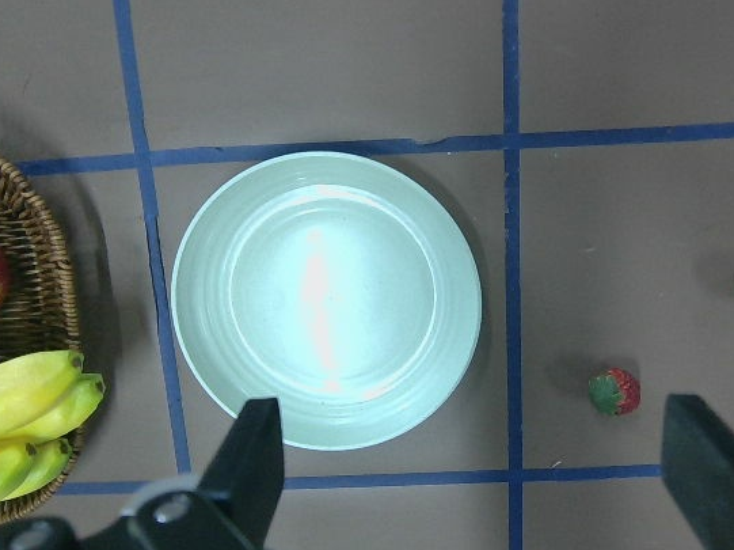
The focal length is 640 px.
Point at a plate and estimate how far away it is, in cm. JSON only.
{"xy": [326, 292], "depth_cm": 42.3}
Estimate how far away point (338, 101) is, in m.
0.403
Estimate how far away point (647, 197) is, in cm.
41.2
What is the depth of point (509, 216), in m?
0.417
